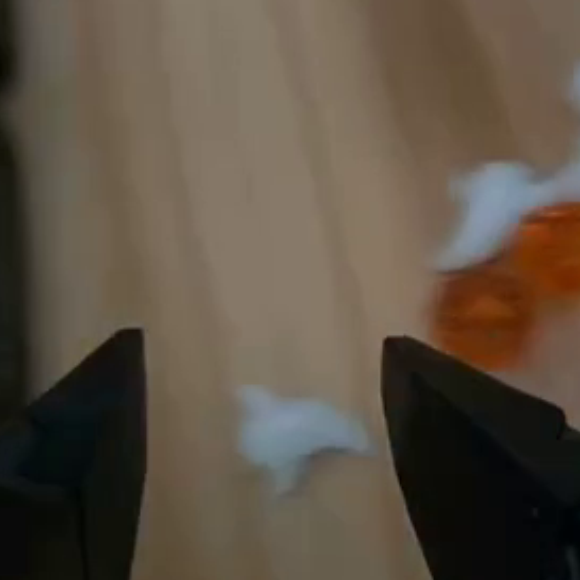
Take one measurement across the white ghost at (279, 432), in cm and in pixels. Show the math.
Actual size ≈ 2.5 cm
Opposite edges: (240, 451), (333, 407)
Apparent size = √((333 − 240)² + (451 − 407)²) = 103 px
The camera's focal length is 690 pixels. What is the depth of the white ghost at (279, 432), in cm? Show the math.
Distance from the camera = focal length × actual size / apparent size = 690 × 2.5 / 103 = 16.7 cm
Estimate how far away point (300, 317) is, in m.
0.175
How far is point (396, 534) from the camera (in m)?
0.153
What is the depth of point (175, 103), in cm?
20.7
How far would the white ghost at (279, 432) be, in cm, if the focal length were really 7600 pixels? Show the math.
Distance from the camera = focal length × actual size / apparent size = 7600 × 2.5 / 103 = 184.5 cm
